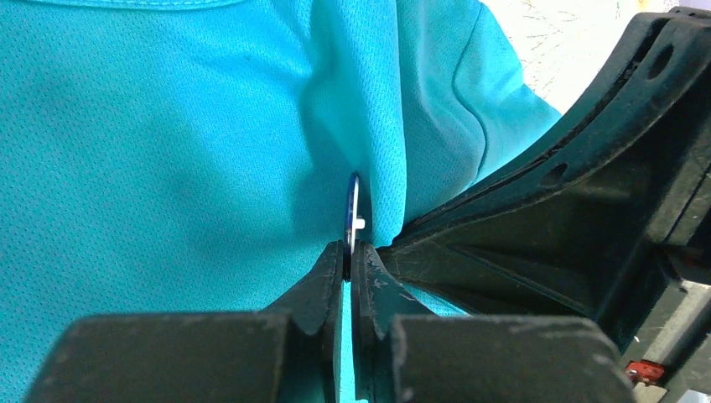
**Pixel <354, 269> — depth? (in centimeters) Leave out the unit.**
10.9

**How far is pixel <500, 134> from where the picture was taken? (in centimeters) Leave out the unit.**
18.8

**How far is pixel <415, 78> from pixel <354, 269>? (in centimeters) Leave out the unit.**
9.6

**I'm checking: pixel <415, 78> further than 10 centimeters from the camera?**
Yes.

